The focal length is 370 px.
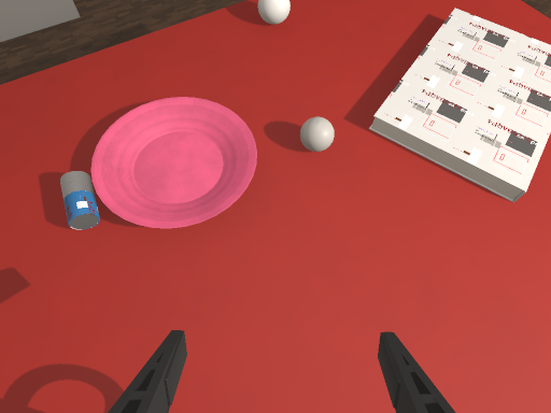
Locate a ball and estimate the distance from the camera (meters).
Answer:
(316,133), 0.373 meters

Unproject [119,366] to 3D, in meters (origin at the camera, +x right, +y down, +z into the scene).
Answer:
(-0.121, 0.125, 0.291)

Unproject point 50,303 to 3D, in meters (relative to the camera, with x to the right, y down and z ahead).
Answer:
(-0.189, 0.082, 0.313)

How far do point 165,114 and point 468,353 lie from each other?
367 millimetres

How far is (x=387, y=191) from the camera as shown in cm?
37.9

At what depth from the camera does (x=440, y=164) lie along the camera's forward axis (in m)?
0.397

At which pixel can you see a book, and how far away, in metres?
(475, 103), 0.416 metres

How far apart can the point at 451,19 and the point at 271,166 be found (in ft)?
1.072

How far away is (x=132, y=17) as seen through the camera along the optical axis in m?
1.624

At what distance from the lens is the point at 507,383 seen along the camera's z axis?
0.294 m

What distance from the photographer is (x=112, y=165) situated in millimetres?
369

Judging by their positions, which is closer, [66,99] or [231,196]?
[231,196]

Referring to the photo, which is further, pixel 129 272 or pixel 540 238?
pixel 540 238

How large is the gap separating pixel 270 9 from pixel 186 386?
17.24 inches

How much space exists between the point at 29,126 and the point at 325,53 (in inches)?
14.11

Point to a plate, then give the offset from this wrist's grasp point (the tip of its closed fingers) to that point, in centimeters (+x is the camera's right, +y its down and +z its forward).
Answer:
[173,162], offset (-10.7, -10.0, 23.3)

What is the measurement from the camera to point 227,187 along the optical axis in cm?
36.1

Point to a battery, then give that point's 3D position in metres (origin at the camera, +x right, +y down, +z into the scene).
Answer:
[79, 200], at (-0.176, -0.005, 0.334)

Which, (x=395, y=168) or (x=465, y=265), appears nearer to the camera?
(x=465, y=265)

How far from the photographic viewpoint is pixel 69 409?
27.6 cm

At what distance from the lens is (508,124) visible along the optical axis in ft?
1.319
